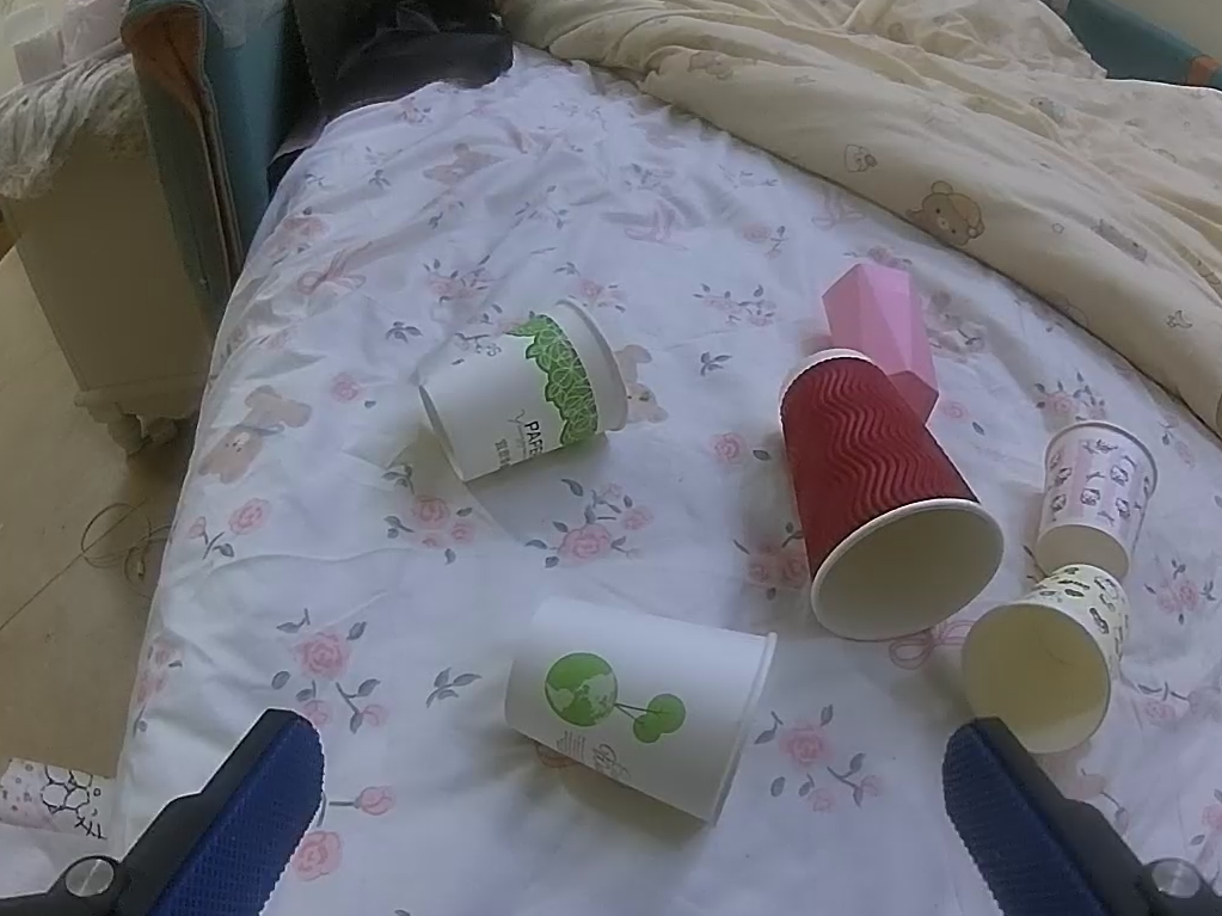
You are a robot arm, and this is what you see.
(1) If a fog effect that thickens with distance were added to this image, which of the green globe at (x=581, y=689) or the pink faceted cup at (x=878, y=318) would stay more clearly visible?
Solution: the green globe
(2) Which way would a fan aimed from the red ribbed cup at (x=878, y=497) at the green globe at (x=581, y=689) push the air, right or left as seen by the camera?
Solution: left
(3) If the green-leaf cup at (x=526, y=407) is dragged toward the pink faceted cup at (x=878, y=318), which side of the green-leaf cup at (x=526, y=407) trails, left or right?
Solution: left
(4) With only the camera's flash as light, would the green globe at (x=581, y=689) receive more flash light than the pink faceted cup at (x=878, y=318)?
Solution: yes
(5) Which direction, left or right, would a camera pan that heads toward the pink faceted cup at (x=878, y=318)?
Solution: right
(6) After swapping the positions of the red ribbed cup at (x=878, y=497) and the green globe at (x=581, y=689) in an editor, which side of the green globe at (x=581, y=689) is the red ribbed cup at (x=878, y=497) on, left or right?
Solution: left
